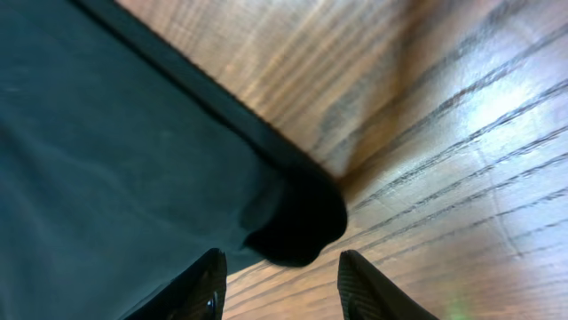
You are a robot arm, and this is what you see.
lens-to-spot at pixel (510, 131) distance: 2.9 in
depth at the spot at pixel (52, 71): 3.7 in
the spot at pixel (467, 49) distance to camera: 2.5 in
